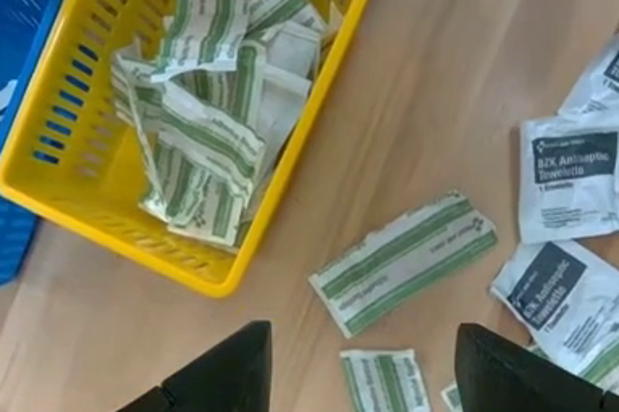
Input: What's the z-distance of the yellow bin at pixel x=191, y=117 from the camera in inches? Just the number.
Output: 8.3
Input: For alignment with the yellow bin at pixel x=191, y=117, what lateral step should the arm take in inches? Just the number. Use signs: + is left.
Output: +2.5
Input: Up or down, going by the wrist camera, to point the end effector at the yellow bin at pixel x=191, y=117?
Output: up
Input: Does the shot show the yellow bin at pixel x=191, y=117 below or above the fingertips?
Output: above
